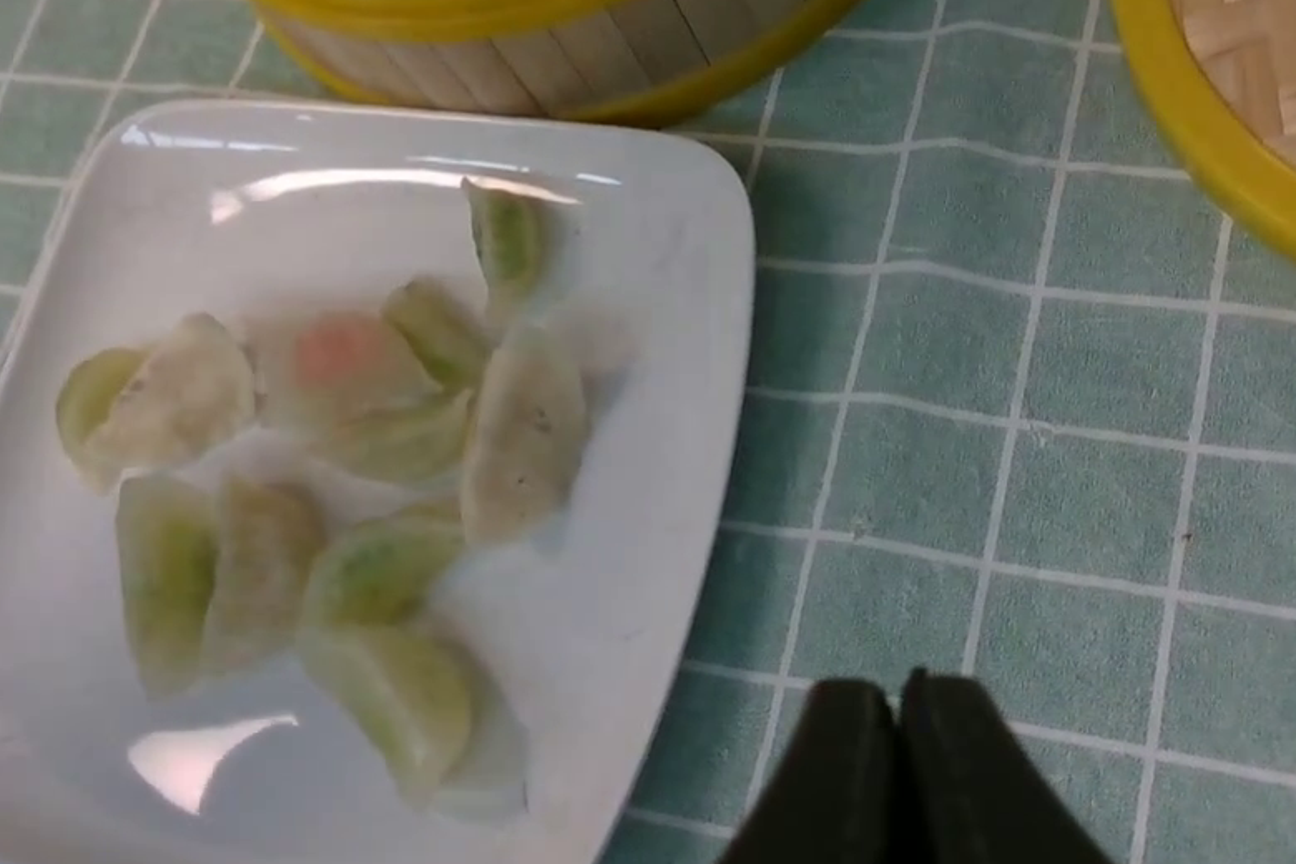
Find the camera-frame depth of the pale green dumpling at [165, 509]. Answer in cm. 44.1 cm.
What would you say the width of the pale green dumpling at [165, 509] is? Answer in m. 0.026 m.
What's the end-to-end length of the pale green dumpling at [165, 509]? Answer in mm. 65 mm.
